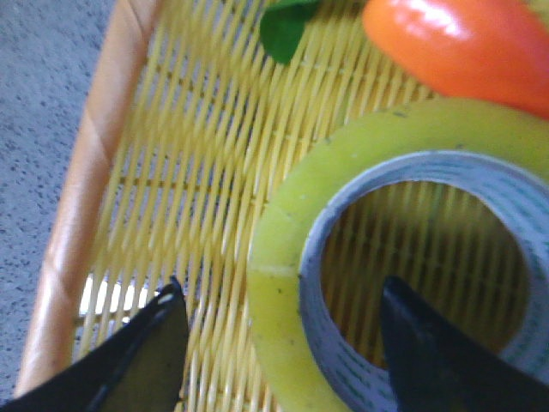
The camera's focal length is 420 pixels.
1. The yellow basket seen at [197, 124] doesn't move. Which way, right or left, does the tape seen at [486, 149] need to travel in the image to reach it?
Left
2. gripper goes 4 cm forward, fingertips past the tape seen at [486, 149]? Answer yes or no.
Yes
